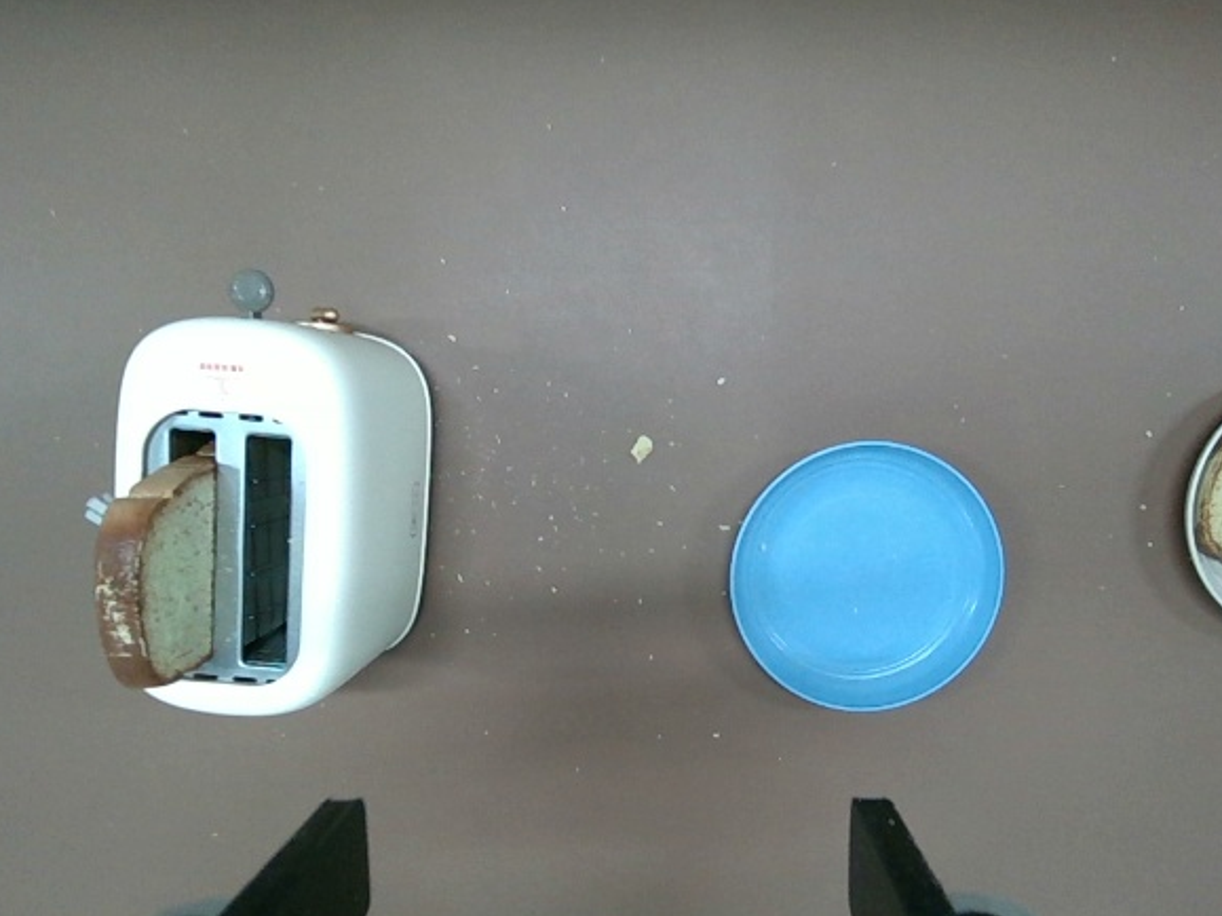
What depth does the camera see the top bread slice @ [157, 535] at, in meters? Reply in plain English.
Its depth is about 0.387 m.
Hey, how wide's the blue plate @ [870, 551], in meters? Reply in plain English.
About 0.197 m, judging by the image.
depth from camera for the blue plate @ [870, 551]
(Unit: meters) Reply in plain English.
I'd say 0.604 m.
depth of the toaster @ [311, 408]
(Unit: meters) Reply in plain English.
That's 0.435 m.
